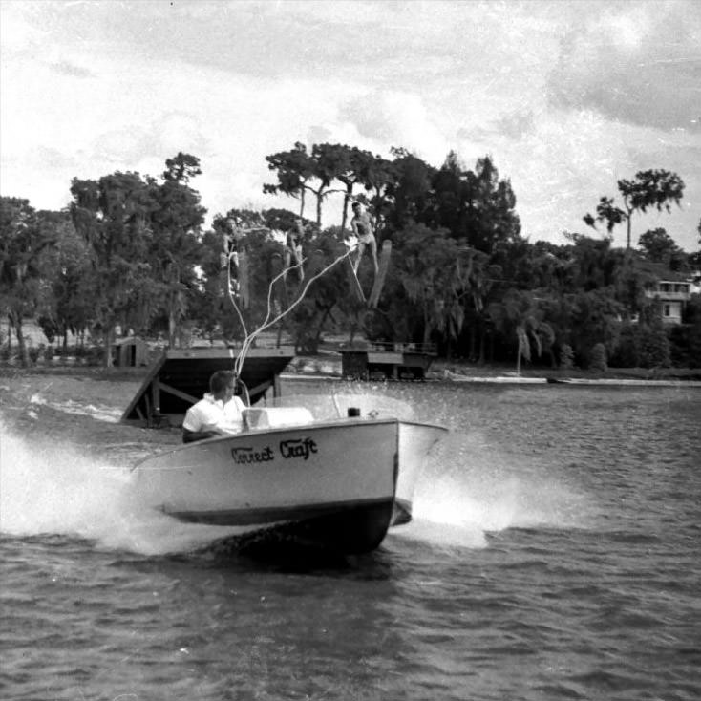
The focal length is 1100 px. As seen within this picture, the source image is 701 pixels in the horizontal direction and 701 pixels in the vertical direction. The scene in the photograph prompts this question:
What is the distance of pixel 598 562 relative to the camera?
1337 cm

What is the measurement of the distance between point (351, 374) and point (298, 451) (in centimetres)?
5952

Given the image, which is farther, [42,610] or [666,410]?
[666,410]

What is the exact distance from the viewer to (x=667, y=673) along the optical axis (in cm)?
922

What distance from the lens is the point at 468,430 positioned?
35375 mm

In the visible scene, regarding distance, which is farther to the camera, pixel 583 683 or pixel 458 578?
pixel 458 578

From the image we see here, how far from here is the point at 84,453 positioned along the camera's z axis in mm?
22516

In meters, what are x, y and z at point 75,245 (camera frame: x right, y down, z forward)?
(-19.13, -7.29, 76.94)

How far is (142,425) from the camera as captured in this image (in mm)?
27922

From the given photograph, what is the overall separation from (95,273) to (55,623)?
64.7 metres

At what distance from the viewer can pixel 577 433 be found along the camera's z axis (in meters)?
35.7

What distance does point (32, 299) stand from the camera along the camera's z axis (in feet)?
228

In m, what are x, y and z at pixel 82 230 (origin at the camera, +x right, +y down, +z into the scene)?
(-17.71, -7.92, 73.00)

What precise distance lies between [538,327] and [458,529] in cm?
6473

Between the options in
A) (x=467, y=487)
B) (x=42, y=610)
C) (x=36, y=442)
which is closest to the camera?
(x=42, y=610)

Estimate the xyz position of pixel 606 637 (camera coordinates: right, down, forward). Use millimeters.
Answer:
(2359, 2640, 10156)

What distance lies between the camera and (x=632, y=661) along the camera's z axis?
9.48 m

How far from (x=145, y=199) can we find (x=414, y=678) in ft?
228

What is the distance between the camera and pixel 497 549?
13961 mm

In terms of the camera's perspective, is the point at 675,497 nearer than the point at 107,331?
Yes

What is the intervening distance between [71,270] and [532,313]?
32.4m

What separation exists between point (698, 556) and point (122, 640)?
25.7 ft

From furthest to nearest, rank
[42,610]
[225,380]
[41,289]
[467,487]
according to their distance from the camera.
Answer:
[41,289], [467,487], [225,380], [42,610]
